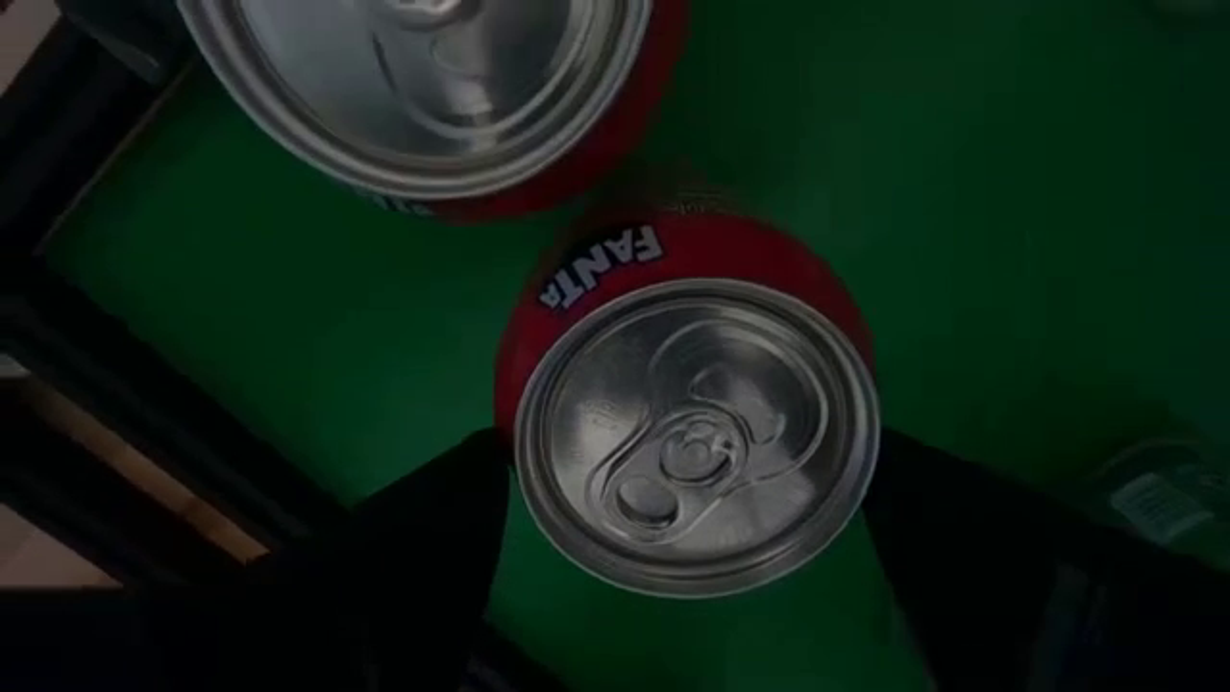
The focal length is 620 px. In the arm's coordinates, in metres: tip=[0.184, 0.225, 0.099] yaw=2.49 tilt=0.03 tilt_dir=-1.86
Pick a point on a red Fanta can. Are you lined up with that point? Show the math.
Red Fanta can: at (687, 416)
Where the gripper would land: (676, 460)
Error right in the picture ≈ 0.000 m
Error up in the picture ≈ 0.014 m
Picture right, in the arm's axes = (cos(yaw), sin(yaw)) = (cos(2.49), sin(2.49)) = (-0.795, 0.606)
Picture up, in the arm's axes = (-sin(yaw), cos(yaw)) = (-0.606, -0.795)
Move = error right × picture right + error up × picture up = 0.000 × (-0.795, 0.606) + 0.014 × (-0.606, -0.795) = (-0.008, -0.011) m
New position = tip + move = (0.184, 0.225) + (-0.008, -0.011) = (0.176, 0.214) m
Length of the move = √((-0.008)² + (-0.011)²) = 0.014 m
Lined up (within 0.02 m)? 0.014 < 0.02, so yes
